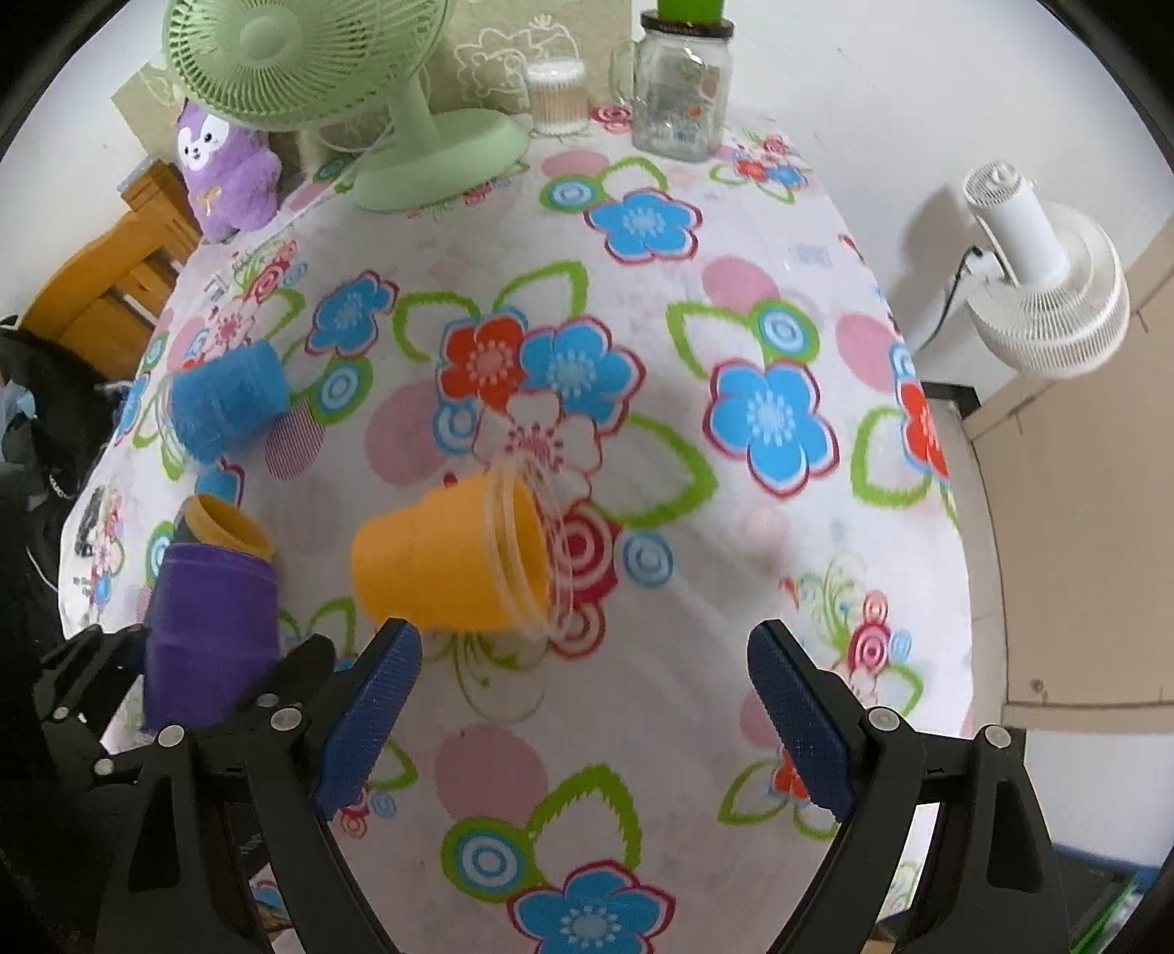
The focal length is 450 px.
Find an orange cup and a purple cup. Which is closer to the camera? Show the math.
Orange cup: pixel (467, 561), depth: about 15.3 cm
Purple cup: pixel (213, 601), depth: about 11.7 cm
Comparison: 11.7 < 15.3
Answer: purple cup
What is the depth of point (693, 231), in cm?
27.8
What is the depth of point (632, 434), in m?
0.23
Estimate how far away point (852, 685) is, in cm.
19.0
